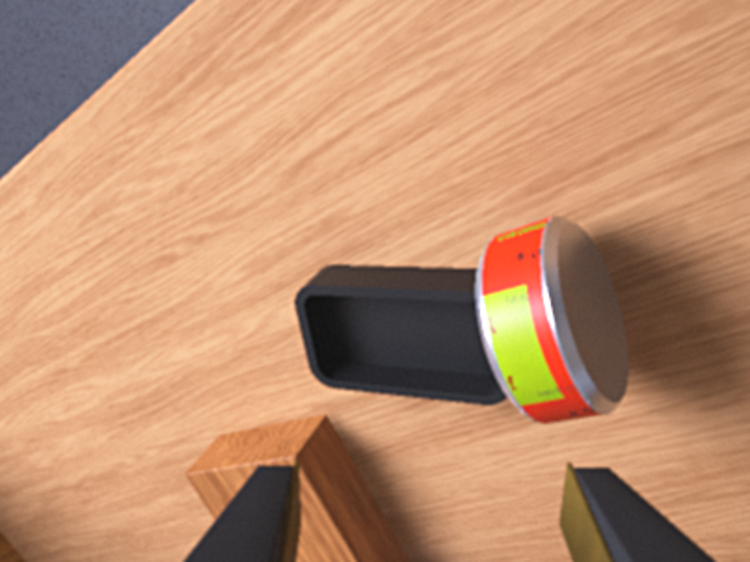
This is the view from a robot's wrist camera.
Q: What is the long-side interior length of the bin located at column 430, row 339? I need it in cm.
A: approximately 10cm
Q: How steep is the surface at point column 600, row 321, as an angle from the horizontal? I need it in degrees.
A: approximately 90°
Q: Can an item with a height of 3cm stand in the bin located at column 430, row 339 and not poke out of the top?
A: no
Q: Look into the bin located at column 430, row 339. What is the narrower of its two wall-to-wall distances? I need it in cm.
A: approximately 5cm
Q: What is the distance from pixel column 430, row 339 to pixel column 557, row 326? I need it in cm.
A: approximately 13cm
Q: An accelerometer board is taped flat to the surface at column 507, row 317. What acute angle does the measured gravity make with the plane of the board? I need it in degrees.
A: approximately 57°
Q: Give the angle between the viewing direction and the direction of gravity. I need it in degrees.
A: approximately 36°
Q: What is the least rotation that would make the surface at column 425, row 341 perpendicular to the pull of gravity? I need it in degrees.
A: approximately 0°
